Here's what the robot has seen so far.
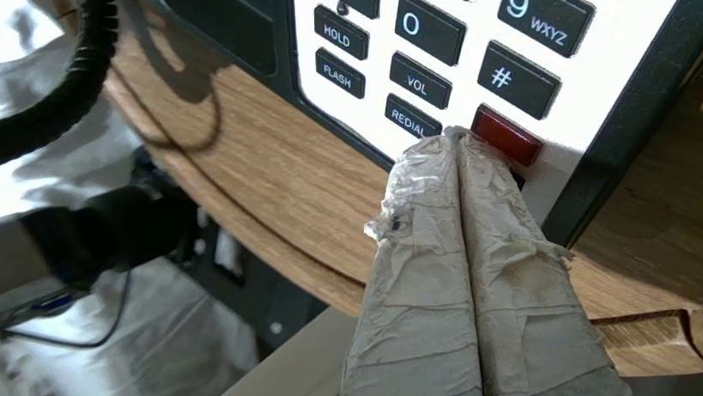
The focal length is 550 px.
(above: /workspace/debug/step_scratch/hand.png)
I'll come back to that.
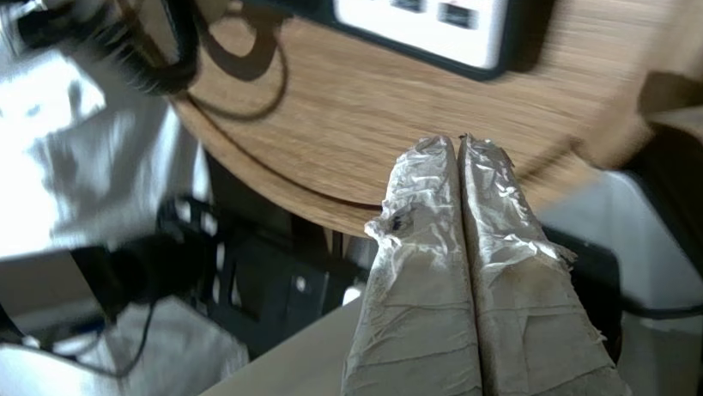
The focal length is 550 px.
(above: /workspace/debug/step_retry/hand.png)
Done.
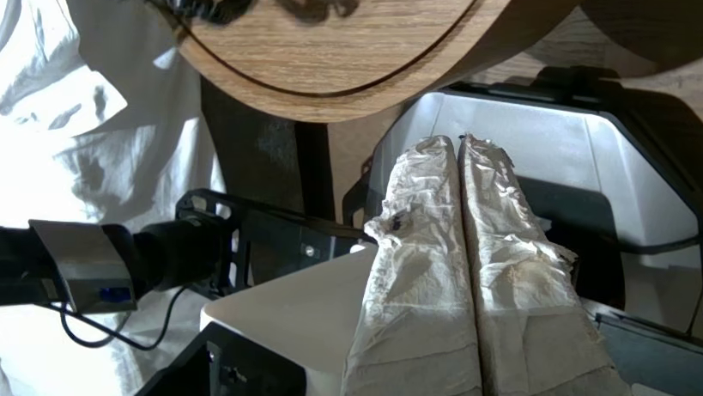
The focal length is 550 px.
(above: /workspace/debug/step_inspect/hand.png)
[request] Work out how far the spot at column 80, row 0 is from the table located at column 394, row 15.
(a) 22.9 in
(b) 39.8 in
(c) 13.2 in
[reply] a
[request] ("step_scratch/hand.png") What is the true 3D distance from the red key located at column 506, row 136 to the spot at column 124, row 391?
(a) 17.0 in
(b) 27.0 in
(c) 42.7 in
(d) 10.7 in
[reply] c
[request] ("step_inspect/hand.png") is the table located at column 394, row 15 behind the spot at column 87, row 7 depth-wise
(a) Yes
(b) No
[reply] b
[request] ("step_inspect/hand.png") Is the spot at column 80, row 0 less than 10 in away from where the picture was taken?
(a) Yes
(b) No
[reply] b
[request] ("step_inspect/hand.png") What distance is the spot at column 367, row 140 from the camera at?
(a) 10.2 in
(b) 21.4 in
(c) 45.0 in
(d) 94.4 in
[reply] c
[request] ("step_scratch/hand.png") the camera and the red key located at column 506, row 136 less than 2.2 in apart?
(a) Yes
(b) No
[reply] b
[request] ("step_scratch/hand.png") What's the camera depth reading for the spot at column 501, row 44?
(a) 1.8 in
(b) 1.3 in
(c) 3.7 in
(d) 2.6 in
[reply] c
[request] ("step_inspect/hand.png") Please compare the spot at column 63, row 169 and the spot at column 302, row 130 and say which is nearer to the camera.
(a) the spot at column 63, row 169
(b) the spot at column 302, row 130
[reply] a
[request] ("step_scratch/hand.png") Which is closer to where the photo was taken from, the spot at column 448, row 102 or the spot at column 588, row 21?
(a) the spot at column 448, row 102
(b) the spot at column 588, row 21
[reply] b
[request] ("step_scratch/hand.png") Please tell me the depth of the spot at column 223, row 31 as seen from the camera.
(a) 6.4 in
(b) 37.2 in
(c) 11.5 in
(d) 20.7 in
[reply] a
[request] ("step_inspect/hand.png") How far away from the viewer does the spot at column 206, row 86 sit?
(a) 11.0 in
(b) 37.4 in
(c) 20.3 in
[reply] b
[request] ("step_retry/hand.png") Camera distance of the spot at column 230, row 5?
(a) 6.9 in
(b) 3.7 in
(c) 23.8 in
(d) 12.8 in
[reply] d
